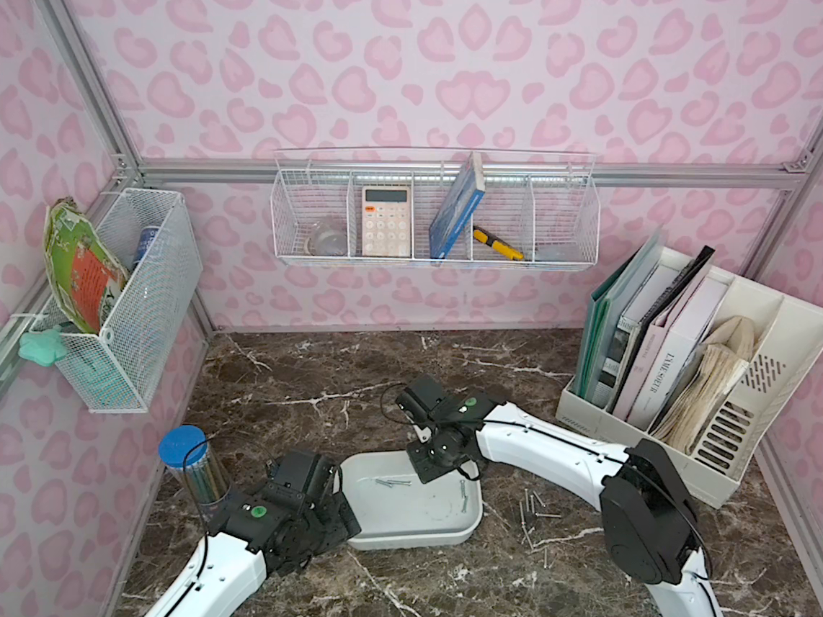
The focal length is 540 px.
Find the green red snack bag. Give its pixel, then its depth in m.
(83, 270), 0.767 m
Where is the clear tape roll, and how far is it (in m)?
(327, 240), 0.966 m
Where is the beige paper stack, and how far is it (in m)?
(722, 359), 0.877 m
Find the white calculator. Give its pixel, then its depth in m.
(385, 209), 0.970 m
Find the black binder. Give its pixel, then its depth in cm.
(621, 356), 88.9 cm
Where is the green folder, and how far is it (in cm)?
(607, 300), 82.9 cm
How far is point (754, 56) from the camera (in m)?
0.848
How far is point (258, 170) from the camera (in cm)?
95.9
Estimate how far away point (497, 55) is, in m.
0.849
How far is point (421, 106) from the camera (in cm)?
91.0
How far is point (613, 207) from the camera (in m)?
1.045
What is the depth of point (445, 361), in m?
1.175
